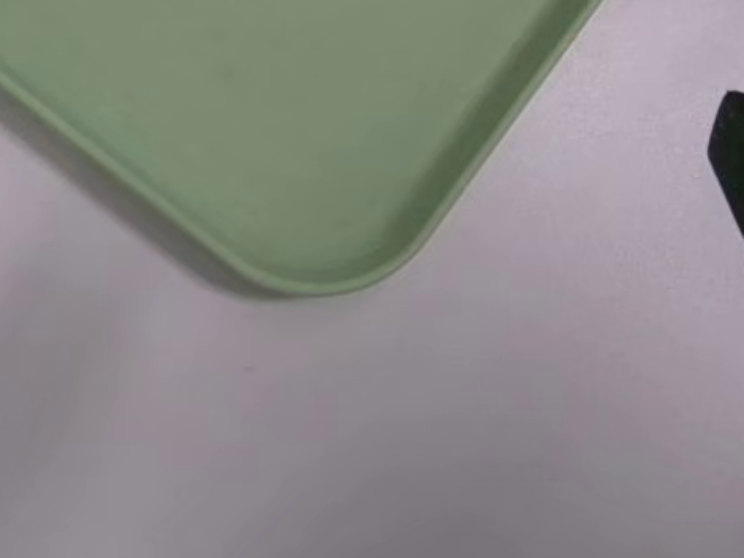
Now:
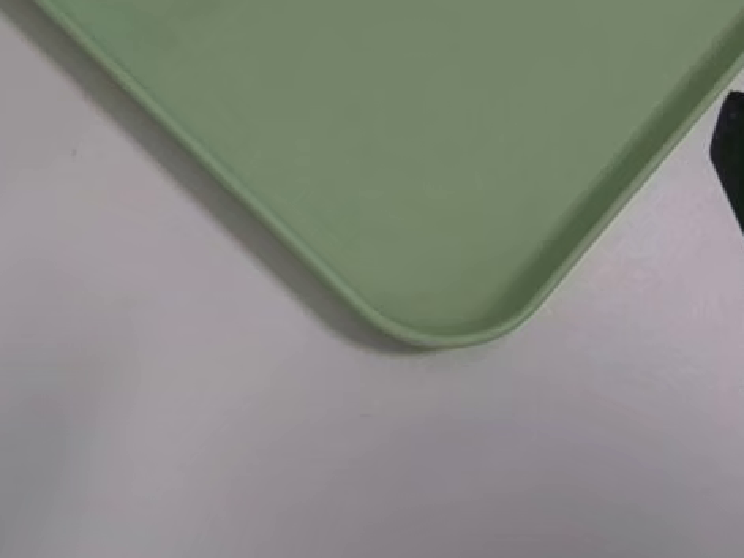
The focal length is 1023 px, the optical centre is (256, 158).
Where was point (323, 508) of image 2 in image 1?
[206, 474]
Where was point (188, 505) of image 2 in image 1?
[58, 489]
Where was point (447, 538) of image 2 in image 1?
[342, 489]
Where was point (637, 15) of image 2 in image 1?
out of view
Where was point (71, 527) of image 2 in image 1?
out of view
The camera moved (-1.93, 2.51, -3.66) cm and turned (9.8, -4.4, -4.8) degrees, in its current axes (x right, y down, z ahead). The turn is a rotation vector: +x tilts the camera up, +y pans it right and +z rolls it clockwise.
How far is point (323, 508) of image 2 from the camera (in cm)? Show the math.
In image 1: (206, 474)
Lens distortion: small
Without the rotation = (206, 474) rotated by (-9.8, 4.4, 4.8) degrees = (248, 675)
Shift in y = 675 − 508 = 167 px
Pixels from centre = 675 − 158 = 517 px
Depth = (focal length × move down − pixels from centre × move ahead) / shift = (1023 × 2.51 − 517 × (-3.66)) / 167 = (2567.73 − (-1892.22)) / 167 = 4459.95 / 167 = 26.7 cm
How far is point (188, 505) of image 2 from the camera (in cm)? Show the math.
In image 1: (58, 489)
Lens distortion: small
Without the rotation = (58, 489) rotated by (-9.8, 4.4, 4.8) degrees = (91, 673)
Shift in y = 673 − 505 = 168 px
Pixels from centre = 673 − 158 = 515 px
Depth = (focal length × move down − pixels from centre × move ahead) / shift = (1023 × 2.51 − 515 × (-3.66)) / 168 = (2567.73 − (-1884.9)) / 168 = 4452.63 / 168 = 26.5 cm
